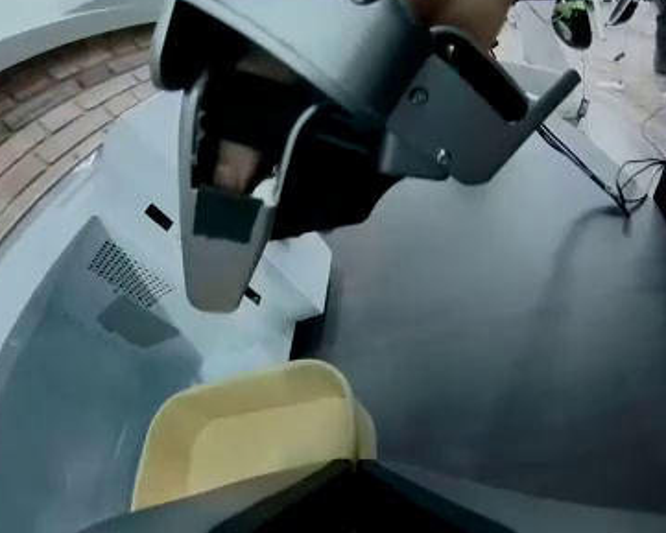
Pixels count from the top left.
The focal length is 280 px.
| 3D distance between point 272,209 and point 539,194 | 30.1 centimetres. |
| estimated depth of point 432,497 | 5.5 centimetres. |
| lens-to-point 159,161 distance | 17.7 centimetres. |
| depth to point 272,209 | 9.1 centimetres. |
